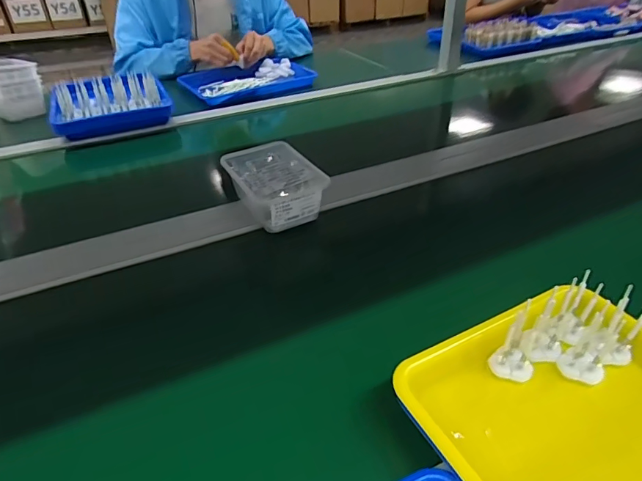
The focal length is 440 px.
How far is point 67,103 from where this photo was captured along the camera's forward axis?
0.944 metres

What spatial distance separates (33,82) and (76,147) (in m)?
0.227

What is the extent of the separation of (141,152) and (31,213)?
347mm

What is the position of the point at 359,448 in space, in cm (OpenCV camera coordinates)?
(6.4, 34.2, 72.0)

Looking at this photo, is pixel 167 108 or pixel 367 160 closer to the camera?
pixel 167 108

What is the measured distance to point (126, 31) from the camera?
1.338 metres

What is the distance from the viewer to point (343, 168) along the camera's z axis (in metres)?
1.727

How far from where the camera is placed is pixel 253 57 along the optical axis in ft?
4.185

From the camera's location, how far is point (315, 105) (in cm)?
162.4

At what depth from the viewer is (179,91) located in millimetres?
1304

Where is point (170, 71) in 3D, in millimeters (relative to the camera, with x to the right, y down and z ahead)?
(-443, -498, 1291)

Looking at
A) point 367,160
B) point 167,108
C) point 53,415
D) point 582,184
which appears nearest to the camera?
point 53,415

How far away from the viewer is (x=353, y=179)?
1260 millimetres

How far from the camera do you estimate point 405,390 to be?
368 millimetres

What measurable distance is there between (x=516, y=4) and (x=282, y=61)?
1403 millimetres

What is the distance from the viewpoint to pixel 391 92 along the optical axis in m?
1.464

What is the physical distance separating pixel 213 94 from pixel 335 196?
429 mm

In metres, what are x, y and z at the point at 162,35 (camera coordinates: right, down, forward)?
(-0.487, -0.631, 1.348)

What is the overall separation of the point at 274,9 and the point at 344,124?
452 mm

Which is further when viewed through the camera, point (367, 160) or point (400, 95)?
point (367, 160)

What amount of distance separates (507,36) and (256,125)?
3.046 ft

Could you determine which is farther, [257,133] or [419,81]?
[257,133]

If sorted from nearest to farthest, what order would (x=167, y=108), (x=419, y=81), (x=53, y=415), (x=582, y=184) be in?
(x=53, y=415) → (x=167, y=108) → (x=582, y=184) → (x=419, y=81)
